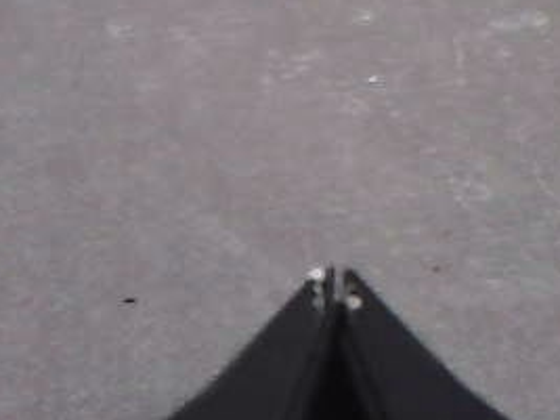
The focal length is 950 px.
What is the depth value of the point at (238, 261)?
33 cm.

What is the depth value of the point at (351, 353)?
11 cm.

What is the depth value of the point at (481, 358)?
30 cm.

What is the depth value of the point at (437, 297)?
32 cm.

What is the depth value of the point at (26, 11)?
49 cm.

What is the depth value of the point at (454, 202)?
36 cm.

